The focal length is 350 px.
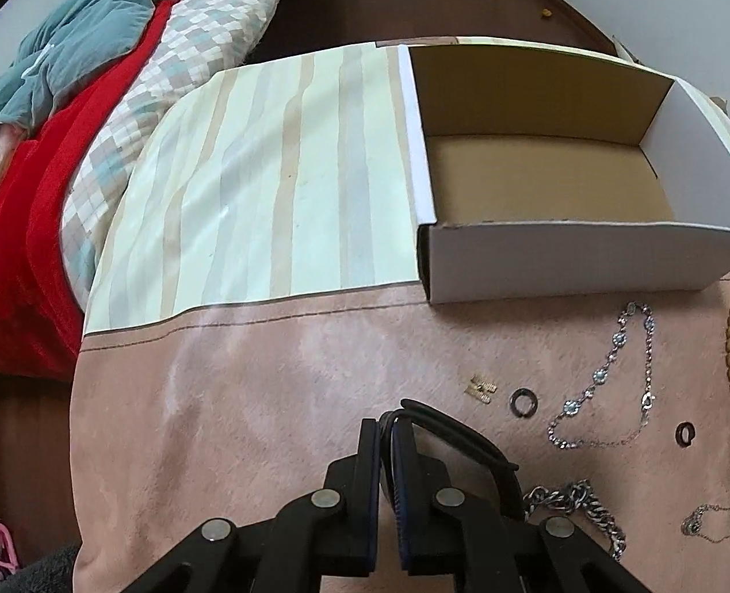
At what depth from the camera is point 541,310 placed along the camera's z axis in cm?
15.8

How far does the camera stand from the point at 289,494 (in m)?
0.145

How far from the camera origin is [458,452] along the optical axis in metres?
0.135

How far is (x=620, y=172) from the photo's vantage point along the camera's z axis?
7.00 inches

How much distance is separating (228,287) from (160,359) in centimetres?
6.1

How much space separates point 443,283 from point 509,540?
4.17 inches

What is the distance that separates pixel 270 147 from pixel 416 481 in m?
0.227

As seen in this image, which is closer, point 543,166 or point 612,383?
point 612,383

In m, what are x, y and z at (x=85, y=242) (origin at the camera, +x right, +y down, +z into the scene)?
(-0.241, -0.055, 0.232)

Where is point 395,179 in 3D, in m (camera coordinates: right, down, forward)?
(0.017, -0.070, 0.202)

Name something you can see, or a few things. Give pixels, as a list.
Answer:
- black band (461,435)

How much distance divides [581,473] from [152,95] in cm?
49.3

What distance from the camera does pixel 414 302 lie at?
0.171 metres

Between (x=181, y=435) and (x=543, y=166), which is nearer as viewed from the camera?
(x=181, y=435)

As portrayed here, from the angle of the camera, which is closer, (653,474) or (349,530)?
(349,530)

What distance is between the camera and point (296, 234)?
198 mm

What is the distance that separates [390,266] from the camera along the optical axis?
0.181 meters

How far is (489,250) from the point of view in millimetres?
118
